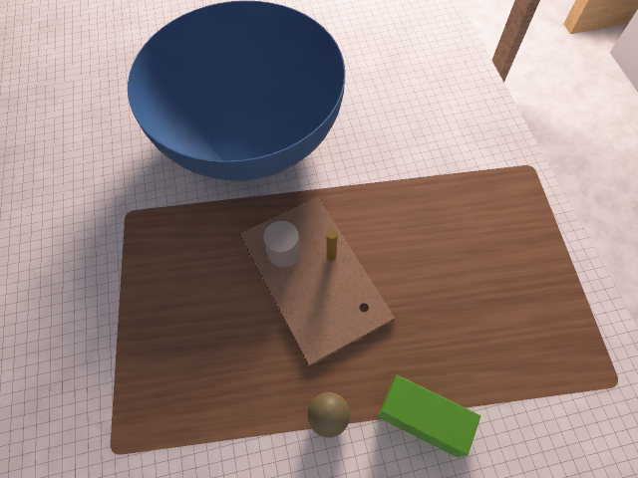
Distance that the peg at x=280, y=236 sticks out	4.3 centimeters
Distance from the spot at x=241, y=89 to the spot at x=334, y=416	46.5 centimeters
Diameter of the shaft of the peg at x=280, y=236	3.9 centimeters
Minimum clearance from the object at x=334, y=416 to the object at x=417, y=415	2.9 centimeters
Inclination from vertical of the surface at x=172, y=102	41 degrees
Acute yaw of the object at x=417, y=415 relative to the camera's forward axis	62 degrees
